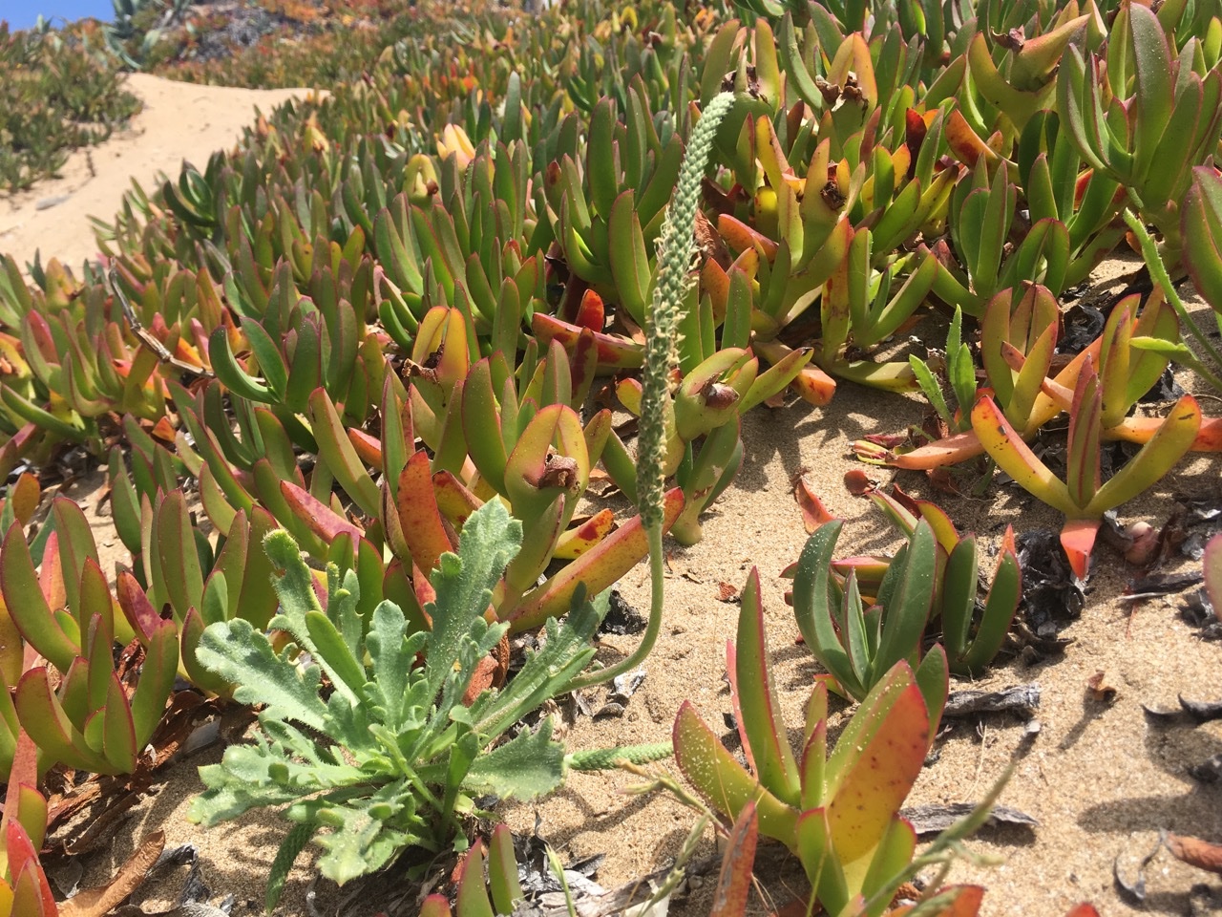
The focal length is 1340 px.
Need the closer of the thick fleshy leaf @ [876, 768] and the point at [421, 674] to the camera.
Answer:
The thick fleshy leaf @ [876, 768].
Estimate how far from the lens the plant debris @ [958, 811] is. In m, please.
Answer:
0.467 m.
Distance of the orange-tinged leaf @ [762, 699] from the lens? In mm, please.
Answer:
454 mm.
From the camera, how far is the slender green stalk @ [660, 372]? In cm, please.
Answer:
38.5 cm.
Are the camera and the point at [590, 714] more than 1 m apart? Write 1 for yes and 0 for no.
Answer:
0
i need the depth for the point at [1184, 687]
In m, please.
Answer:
0.475 m.
